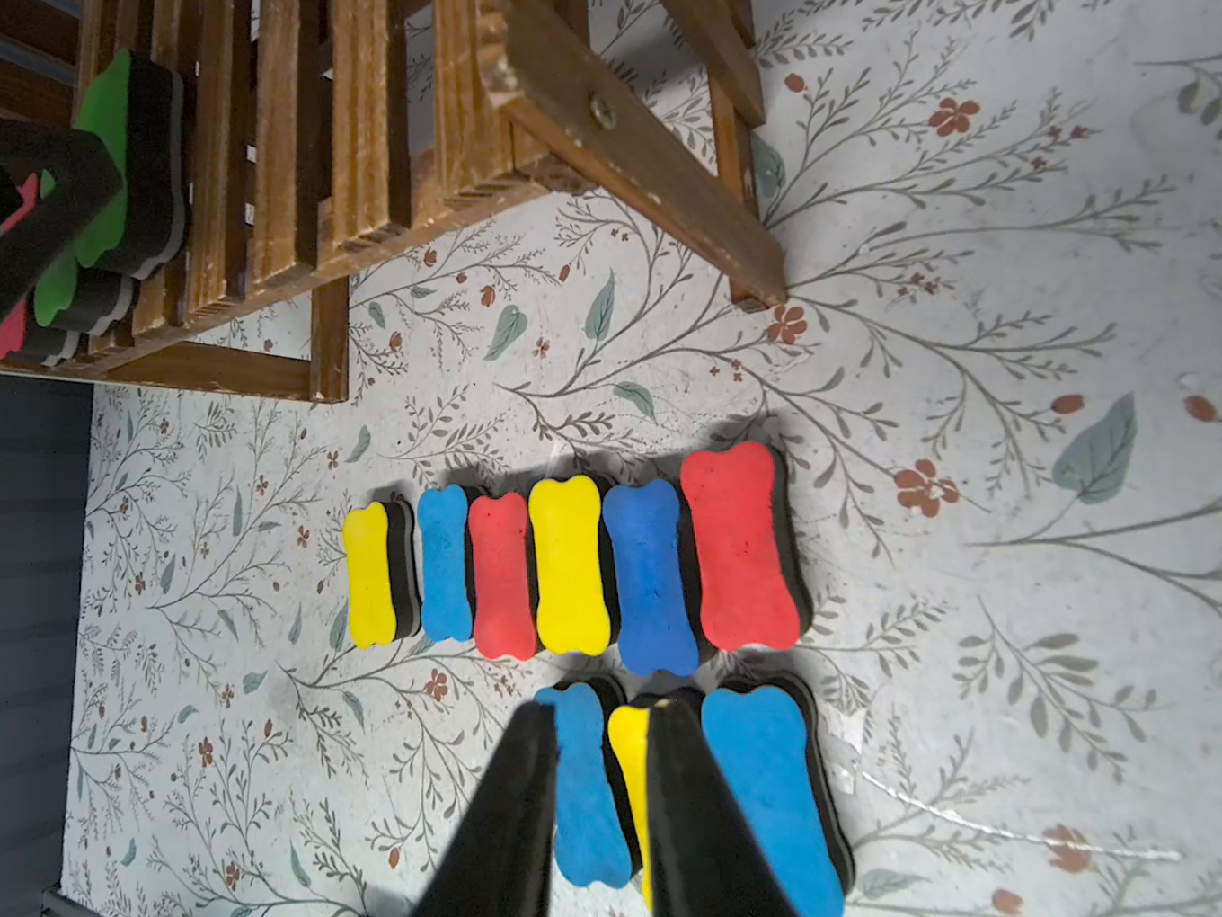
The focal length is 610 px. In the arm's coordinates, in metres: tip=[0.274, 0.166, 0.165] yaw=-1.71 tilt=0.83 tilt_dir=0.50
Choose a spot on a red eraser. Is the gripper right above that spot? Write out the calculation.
Red eraser: pixel (755, 610)
Where the gripper would land: (839, 602)
Offset right in the image ≈ -0.025 m
Offset up in the image ≈ -0.002 m
Image right, in the arm's axes = (cos(yaw), sin(yaw)) = (cos(-1.71), sin(-1.71)) = (-0.139, -0.990)
Image up, in the arm's axes = (-sin(yaw), cos(yaw)) = (0.990, -0.139)
Move = offset right × image right + offset up × image up = -0.025 × (-0.139, -0.990) + (-0.002) × (0.990, -0.139) = (0.001, 0.025) m
Target = tip + move = (0.274, 0.166) + (0.001, 0.025) = (0.275, 0.191) m
Length of the move = √(0.001² + 0.025²) = 0.025 m
Lined up (within 0.02 m)? 0.025 ≥ 0.02, so no
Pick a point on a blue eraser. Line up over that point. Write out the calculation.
Blue eraser: pixel (641, 513)
Where the gripper would land: (839, 602)
Offset right in the image ≈ -0.071 m
Offset up in the image ≈ 0.029 m
Image right, in the arm's axes = (cos(yaw), sin(yaw)) = (cos(-1.71), sin(-1.71)) = (-0.139, -0.990)
Image up, in the arm's axes = (-sin(yaw), cos(yaw)) = (0.990, -0.139)
Move = offset right × image right + offset up × image up = -0.071 × (-0.139, -0.990) + 0.029 × (0.990, -0.139) = (0.039, 0.066) m
Target = tip + move = (0.274, 0.166) + (0.039, 0.066) = (0.313, 0.232) m
Length of the move = √(0.039² + 0.066²) = 0.077 m
Lined up before moving (within 0.02 m)? 0.077 ≥ 0.02, so no
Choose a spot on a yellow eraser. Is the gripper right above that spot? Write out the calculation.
Yellow eraser: pixel (563, 502)
Where the gripper would land: (839, 602)
Offset right in the image ≈ -0.112 m
Offset up in the image ≈ 0.034 m
Image right, in the arm's axes = (cos(yaw), sin(yaw)) = (cos(-1.71), sin(-1.71)) = (-0.139, -0.990)
Image up, in the arm's axes = (-sin(yaw), cos(yaw)) = (0.990, -0.139)
Move = offset right × image right + offset up × image up = -0.112 × (-0.139, -0.990) + 0.034 × (0.990, -0.139) = (0.049, 0.106) m
Target = tip + move = (0.274, 0.166) + (0.049, 0.106) = (0.323, 0.272) m
Length of the move = √(0.049² + 0.106²) = 0.117 m
Lined up (within 0.02 m)? 0.117 ≥ 0.02, so no
